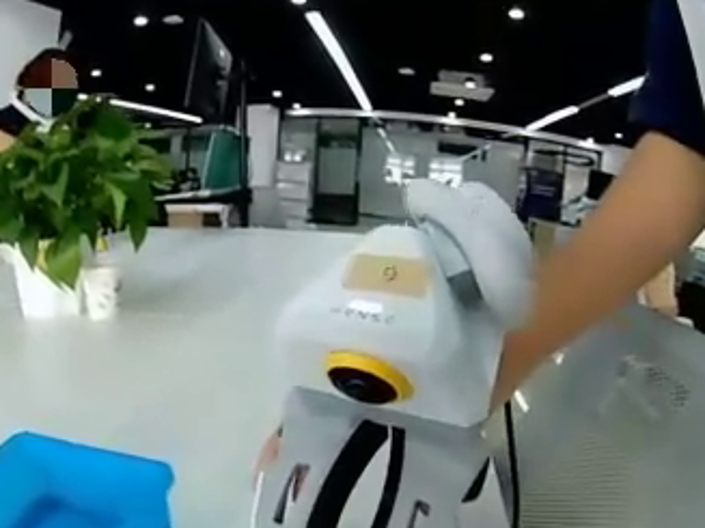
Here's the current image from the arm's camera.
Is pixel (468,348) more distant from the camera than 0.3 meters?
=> no
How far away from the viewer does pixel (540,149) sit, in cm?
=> Estimated at 540 centimeters.
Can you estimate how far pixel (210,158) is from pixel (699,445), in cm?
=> ~181 centimeters
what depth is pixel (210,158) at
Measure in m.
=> About 1.75 meters from the camera.
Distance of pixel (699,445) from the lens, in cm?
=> 19 centimeters.
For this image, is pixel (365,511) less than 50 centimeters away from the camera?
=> yes
